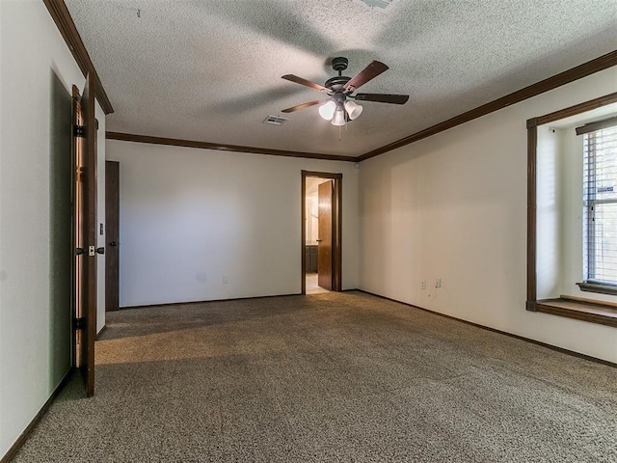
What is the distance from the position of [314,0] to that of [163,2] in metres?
0.95

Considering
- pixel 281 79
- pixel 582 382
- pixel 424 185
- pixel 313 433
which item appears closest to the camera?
pixel 313 433

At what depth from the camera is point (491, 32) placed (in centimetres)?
236

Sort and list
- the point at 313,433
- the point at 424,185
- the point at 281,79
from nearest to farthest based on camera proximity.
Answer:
the point at 313,433 < the point at 281,79 < the point at 424,185

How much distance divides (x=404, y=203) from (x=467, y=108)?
1654 millimetres

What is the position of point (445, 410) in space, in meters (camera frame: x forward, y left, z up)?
(2.01, -0.84, -1.10)

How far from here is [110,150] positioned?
4.80 meters

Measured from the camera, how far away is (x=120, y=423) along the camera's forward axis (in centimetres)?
186

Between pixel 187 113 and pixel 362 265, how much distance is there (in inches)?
156

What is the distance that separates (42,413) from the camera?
193 centimetres

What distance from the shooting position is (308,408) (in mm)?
2025

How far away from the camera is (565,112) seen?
2998 mm

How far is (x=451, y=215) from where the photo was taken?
4234 millimetres

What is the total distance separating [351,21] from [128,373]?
3.04 metres

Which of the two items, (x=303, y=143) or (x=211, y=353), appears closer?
(x=211, y=353)

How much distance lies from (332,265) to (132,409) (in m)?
4.57

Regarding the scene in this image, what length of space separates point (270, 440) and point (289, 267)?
13.6 ft

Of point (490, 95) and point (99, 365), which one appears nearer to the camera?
point (99, 365)

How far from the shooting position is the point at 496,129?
368 centimetres

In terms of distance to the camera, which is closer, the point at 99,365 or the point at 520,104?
the point at 99,365

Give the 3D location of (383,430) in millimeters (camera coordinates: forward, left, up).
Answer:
(1799, -411, -1094)

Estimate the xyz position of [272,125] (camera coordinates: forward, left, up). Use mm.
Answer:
(4410, 487, 1423)

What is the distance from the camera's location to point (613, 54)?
103 inches
